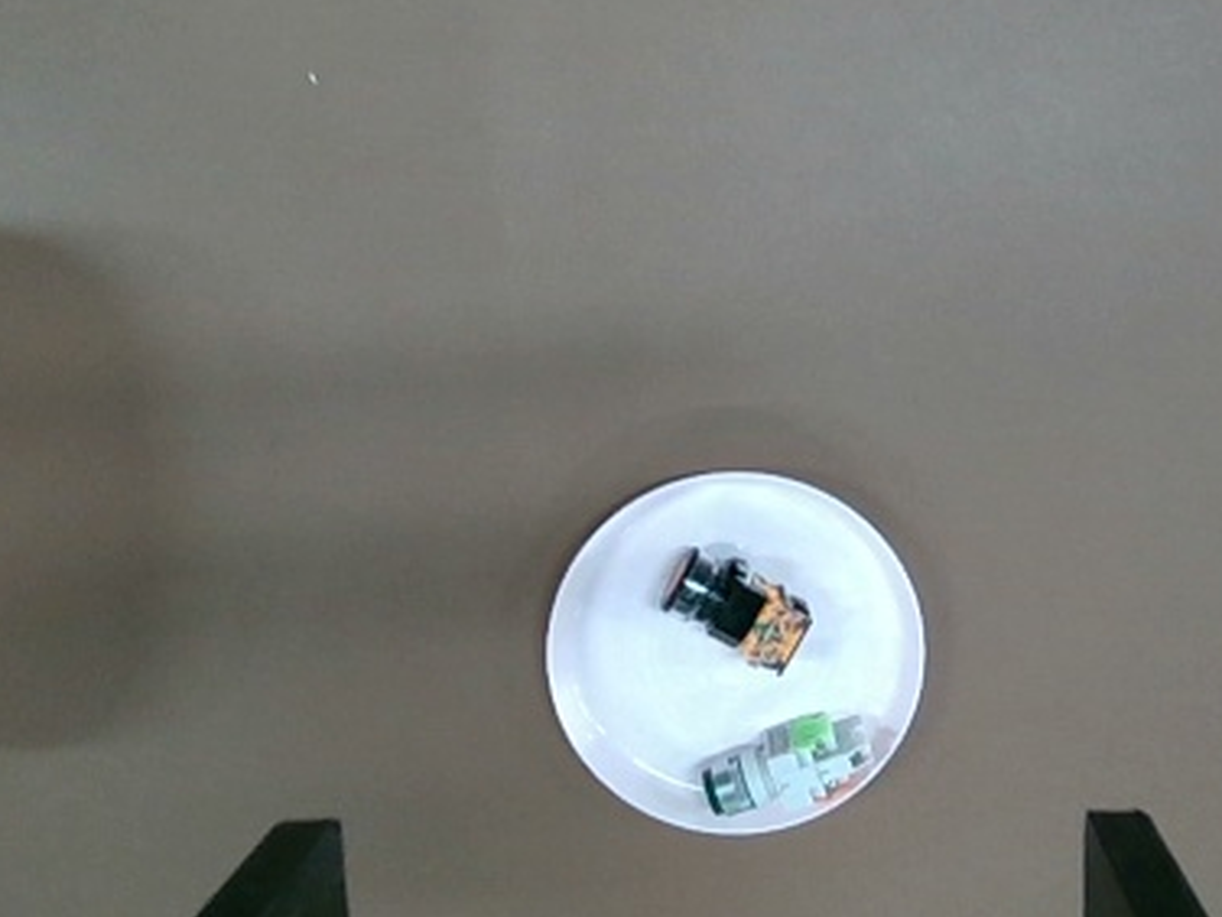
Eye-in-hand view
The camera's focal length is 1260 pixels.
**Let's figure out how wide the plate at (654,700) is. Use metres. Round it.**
I'd estimate 0.18 metres.

